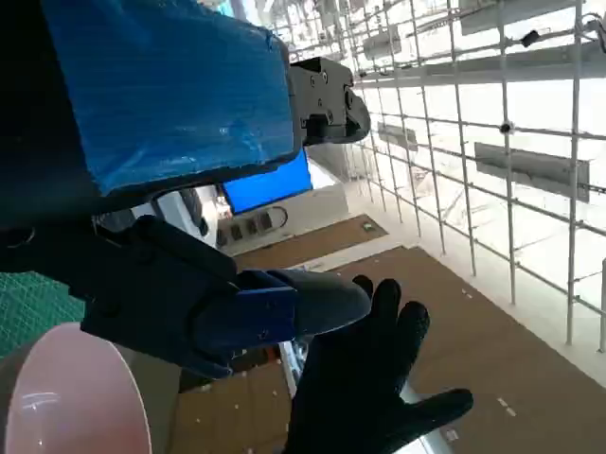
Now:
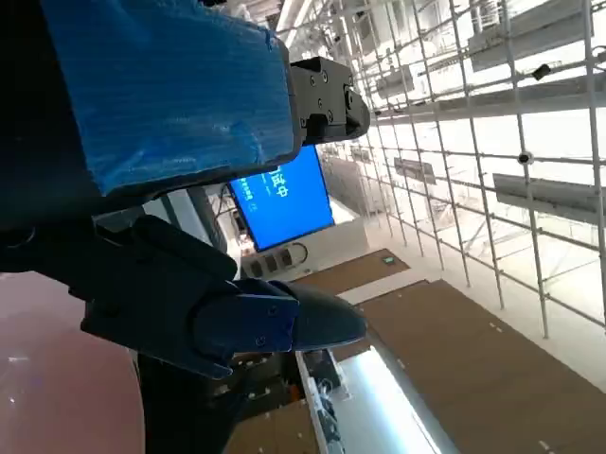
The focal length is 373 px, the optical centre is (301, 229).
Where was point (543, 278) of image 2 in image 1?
[515, 247]
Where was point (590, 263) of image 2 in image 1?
[560, 234]
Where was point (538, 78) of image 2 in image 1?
[526, 45]
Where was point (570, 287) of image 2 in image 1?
[539, 256]
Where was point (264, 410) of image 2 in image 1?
[241, 370]
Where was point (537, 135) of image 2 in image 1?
[520, 105]
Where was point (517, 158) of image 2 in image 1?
[499, 127]
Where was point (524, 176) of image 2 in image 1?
[504, 146]
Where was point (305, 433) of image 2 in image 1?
[279, 391]
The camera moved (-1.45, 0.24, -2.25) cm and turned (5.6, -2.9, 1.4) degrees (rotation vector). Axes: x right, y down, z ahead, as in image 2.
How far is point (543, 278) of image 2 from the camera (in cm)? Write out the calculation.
In image 1: (515, 247)
Lens distortion: small
Corrected for the turn = (515, 247) rotated by (-5.6, 2.9, -1.4) degrees = (544, 279)
Parallax in x = 544 − 543 = 1 px, too small to triangulate
Estimated depth ≈ 338.8 cm
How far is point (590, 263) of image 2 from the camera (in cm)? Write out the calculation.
In image 1: (560, 234)
Lens distortion: small
Corrected for the turn = (560, 234) rotated by (-5.6, 2.9, -1.4) degrees = (591, 265)
Parallax in y = 265 − 263 = 2 px, too small to triangulate
Estimated depth ≈ 288.6 cm
